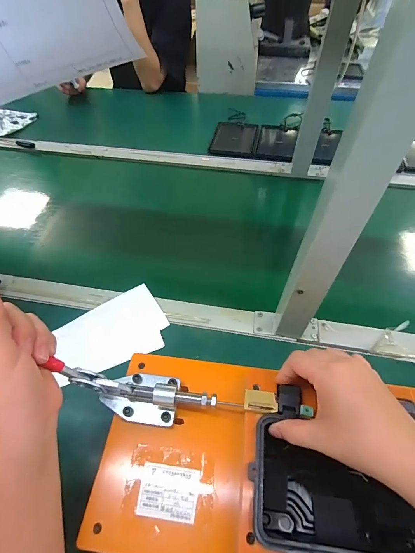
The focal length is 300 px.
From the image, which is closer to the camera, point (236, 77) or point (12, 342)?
point (12, 342)

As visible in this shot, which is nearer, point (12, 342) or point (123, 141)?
point (12, 342)

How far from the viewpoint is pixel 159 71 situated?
98.9cm

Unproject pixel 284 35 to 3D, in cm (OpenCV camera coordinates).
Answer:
(28.5, -89.6, 112.8)

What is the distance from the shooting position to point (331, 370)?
0.830ft

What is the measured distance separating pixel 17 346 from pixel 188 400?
0.161m

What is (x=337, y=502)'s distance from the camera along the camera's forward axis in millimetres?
316

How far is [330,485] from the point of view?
0.327 meters

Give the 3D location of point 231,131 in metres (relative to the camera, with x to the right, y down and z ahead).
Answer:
(0.067, -0.402, 0.842)

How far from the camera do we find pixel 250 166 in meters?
0.752

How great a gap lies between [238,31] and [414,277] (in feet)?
4.324

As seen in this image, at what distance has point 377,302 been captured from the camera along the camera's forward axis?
1.570 m

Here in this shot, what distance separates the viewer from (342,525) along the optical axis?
304 mm

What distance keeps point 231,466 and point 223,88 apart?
43.50 inches

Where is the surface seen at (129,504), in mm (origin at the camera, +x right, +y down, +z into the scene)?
(-72, 211, 280)

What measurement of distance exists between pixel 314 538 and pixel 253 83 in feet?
3.755

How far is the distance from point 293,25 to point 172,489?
142.9 centimetres

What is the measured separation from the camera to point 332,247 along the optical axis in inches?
12.60

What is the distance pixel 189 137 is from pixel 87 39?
95.4cm

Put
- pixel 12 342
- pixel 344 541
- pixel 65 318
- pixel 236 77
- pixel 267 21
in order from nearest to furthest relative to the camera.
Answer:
pixel 12 342
pixel 344 541
pixel 65 318
pixel 236 77
pixel 267 21

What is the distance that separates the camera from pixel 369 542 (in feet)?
0.970

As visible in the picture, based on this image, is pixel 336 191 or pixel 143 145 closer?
pixel 336 191

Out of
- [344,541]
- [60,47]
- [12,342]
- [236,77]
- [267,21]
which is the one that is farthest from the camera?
[267,21]
